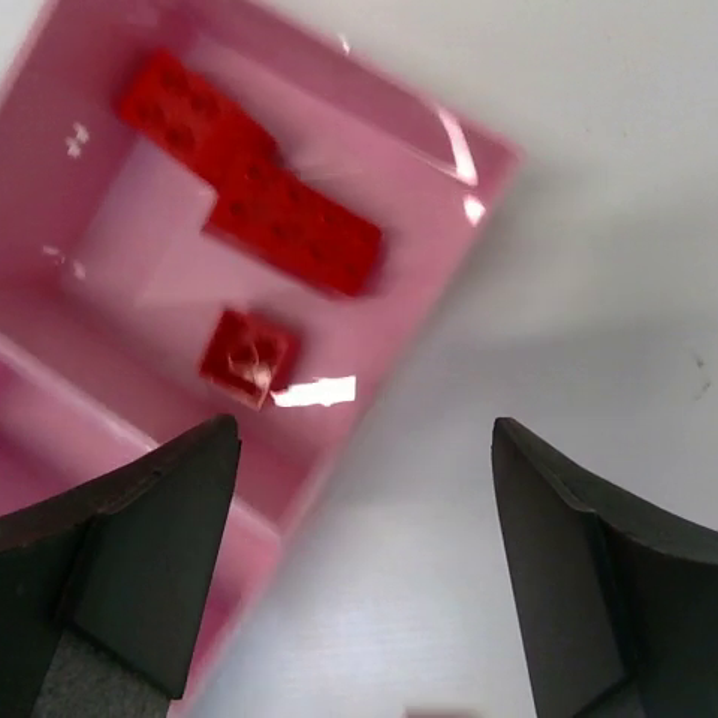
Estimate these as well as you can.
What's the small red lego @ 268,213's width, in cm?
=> 3.4 cm
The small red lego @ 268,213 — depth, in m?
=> 0.229 m
